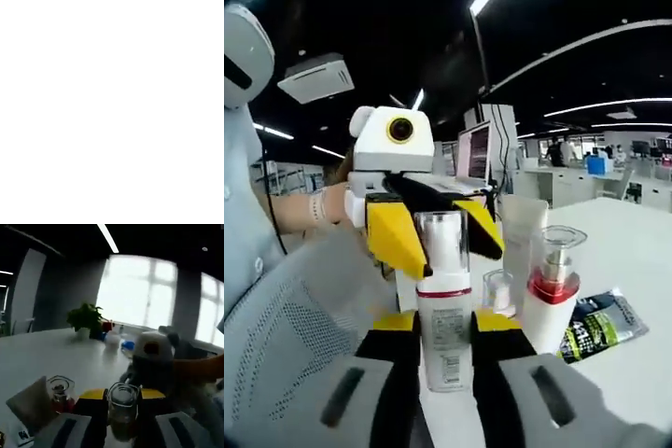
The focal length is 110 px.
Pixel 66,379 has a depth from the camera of 0.38 m.
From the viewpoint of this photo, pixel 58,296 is 2.55 m away.
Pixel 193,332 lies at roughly 1.85 m from the camera.
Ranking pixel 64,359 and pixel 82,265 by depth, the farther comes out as pixel 82,265.
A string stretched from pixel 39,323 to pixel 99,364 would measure 3.09 m.
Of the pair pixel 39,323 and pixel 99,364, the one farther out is pixel 39,323.
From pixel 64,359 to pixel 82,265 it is 2.72 m.
